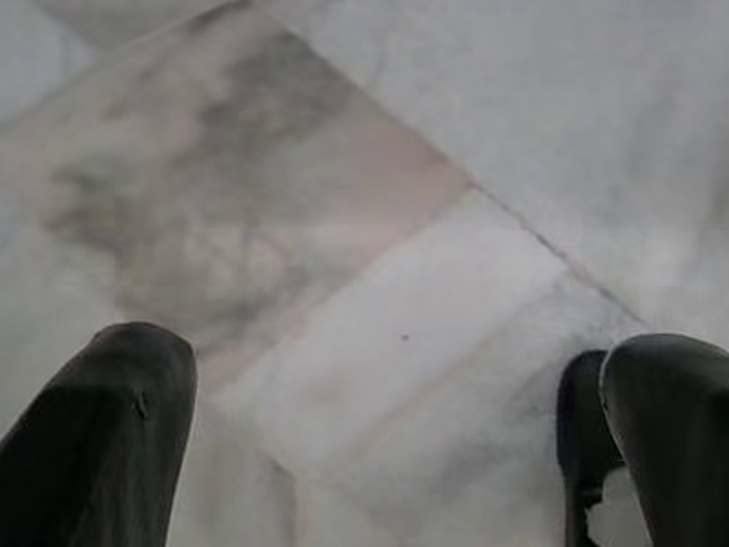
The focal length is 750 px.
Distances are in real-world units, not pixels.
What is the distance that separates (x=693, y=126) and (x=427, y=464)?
1.218 feet

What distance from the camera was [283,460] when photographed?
0.663m

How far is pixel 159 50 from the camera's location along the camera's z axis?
2.383 feet

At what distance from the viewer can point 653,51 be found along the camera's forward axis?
0.651 metres

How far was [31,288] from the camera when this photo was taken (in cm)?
72.9

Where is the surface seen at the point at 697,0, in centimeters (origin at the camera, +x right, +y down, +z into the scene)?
(28.7, -23.5, 65.1)

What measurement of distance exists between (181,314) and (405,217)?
0.751 ft

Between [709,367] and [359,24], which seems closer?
[709,367]

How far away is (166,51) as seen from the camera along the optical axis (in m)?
0.724

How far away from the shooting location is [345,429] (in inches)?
25.90

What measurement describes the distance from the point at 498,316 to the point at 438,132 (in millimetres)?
174

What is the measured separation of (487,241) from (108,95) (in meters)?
0.398

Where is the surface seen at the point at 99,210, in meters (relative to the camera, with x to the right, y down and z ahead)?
(-0.259, -0.061, 0.719)

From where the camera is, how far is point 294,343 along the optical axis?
673mm

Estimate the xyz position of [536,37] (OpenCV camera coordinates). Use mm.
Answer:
(152, -208, 665)

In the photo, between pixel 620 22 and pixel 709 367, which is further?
pixel 620 22

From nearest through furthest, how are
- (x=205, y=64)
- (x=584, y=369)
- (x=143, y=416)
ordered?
(x=143, y=416) → (x=584, y=369) → (x=205, y=64)

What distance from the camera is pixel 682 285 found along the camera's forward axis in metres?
0.630

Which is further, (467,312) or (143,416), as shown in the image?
(467,312)

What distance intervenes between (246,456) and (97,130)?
1.156 ft

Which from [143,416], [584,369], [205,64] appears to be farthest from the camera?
[205,64]

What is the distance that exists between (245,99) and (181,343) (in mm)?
636

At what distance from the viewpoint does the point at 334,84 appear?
69.0 centimetres
